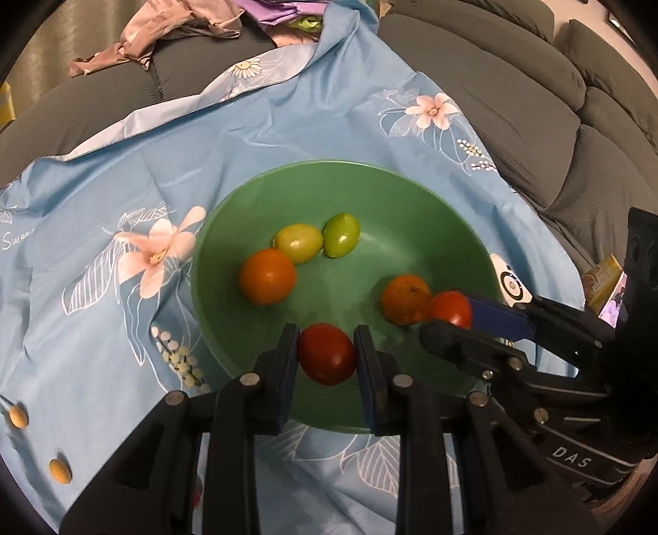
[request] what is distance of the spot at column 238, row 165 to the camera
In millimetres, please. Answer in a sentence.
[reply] The spot at column 238, row 165 lies at roughly 296 mm from the camera.
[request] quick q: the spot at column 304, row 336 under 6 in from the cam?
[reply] yes
